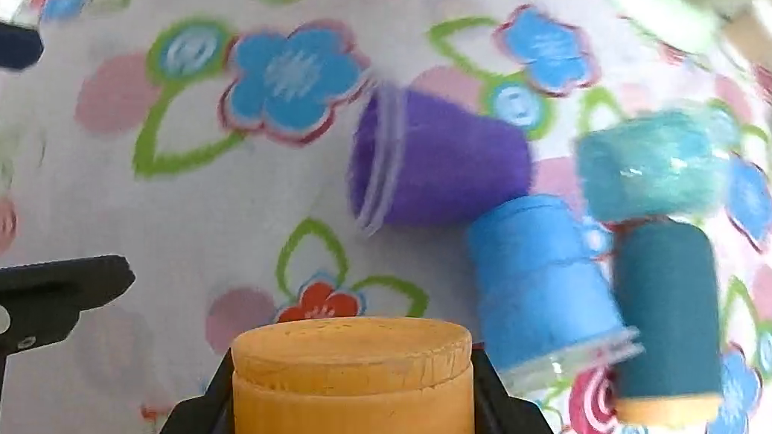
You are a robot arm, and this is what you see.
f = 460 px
From the camera's view, is it untrue that the blue cup at pixel (x=658, y=162) is not to the left of the purple cup at pixel (x=426, y=162)?

no

In a mirror-image copy of this picture, where would the purple cup at pixel (x=426, y=162) be relative to the blue cup at pixel (x=658, y=162): right or left?

right

